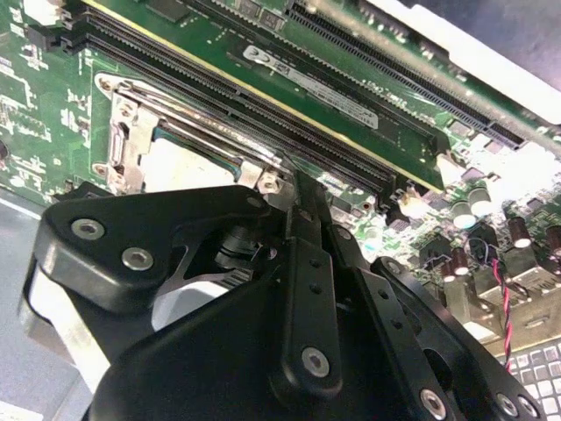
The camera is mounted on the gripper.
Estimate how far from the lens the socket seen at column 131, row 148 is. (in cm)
Approximately 16.3 centimeters.

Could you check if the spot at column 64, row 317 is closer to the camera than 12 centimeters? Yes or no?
yes

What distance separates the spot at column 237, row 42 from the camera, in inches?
I'd estimate 4.3 inches.

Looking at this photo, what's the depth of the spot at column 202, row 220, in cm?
I'd say 9.6 centimeters.

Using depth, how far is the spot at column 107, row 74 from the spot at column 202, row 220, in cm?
About 9.2 centimeters.

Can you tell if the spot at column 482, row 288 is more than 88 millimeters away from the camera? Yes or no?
yes

